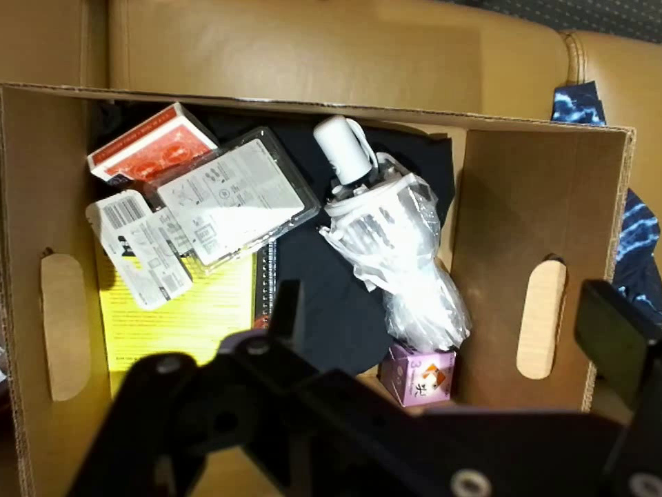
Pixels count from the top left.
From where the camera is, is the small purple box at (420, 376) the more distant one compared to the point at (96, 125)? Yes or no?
Yes.
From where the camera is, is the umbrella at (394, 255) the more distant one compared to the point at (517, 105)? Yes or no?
No.
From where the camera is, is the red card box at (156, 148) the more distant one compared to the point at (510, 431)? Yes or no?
Yes.
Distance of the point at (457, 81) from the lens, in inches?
About 24 inches.
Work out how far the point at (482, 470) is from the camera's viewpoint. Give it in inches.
About 3 inches.
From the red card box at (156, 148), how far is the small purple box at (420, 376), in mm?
About 351 millimetres.
